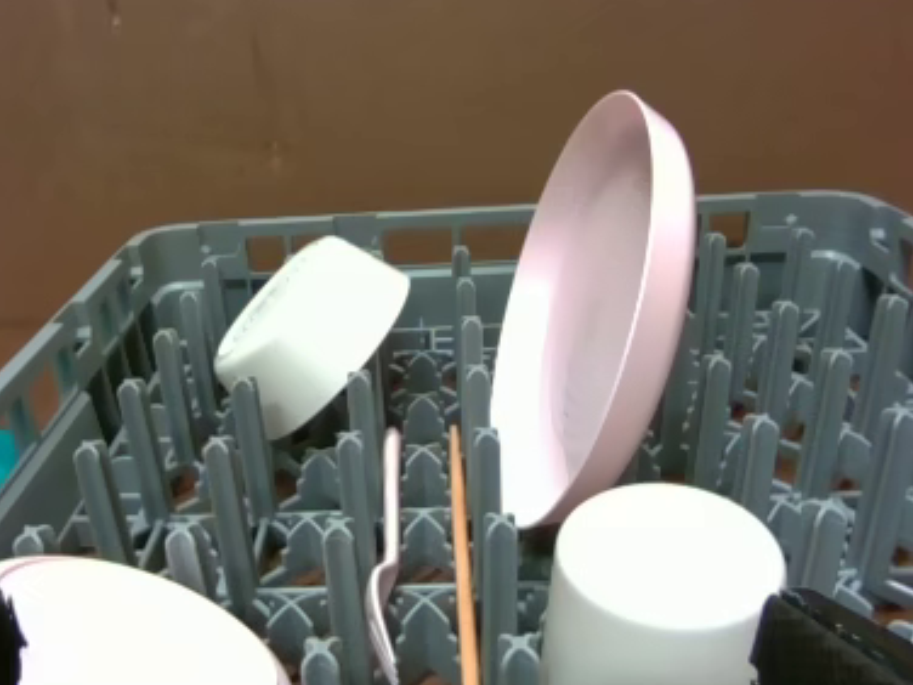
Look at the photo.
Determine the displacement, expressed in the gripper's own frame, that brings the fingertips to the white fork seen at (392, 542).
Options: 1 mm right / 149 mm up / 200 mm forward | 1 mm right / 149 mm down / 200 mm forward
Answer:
1 mm right / 149 mm down / 200 mm forward
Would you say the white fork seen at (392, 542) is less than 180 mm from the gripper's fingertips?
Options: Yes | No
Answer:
No
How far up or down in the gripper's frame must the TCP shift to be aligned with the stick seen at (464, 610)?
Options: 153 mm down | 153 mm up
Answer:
153 mm down
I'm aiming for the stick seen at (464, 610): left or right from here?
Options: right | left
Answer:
right
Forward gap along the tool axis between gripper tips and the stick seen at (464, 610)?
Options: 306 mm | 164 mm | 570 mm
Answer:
164 mm
